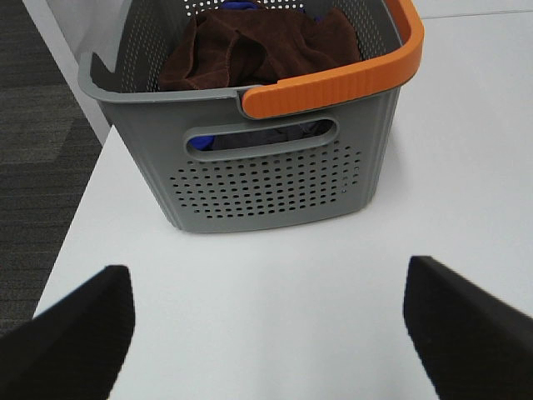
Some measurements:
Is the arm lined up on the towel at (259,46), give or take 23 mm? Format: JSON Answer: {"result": false}
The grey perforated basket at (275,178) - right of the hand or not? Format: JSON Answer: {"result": true}
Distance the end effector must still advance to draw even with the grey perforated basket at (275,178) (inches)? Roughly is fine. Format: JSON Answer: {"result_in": 9}
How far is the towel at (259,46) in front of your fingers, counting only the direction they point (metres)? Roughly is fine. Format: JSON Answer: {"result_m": 0.39}
